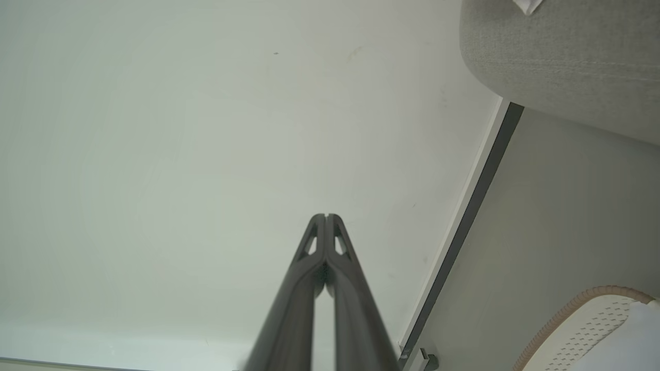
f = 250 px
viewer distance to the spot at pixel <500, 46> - 24.2 centimeters
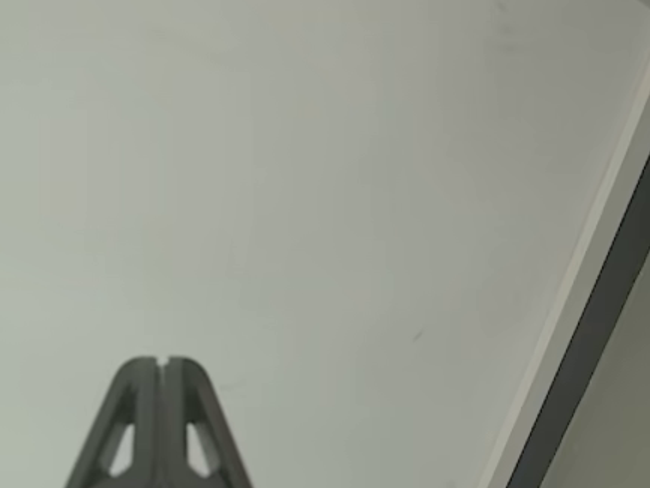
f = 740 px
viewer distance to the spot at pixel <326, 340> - 72.0 centimeters
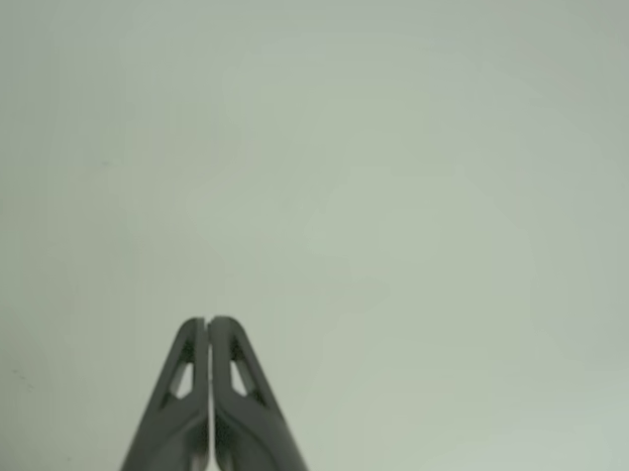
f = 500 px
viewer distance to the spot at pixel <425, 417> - 83.9 centimeters
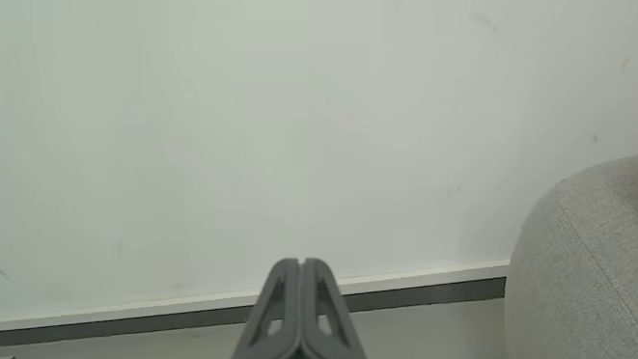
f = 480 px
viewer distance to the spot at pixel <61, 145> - 72.6 centimeters
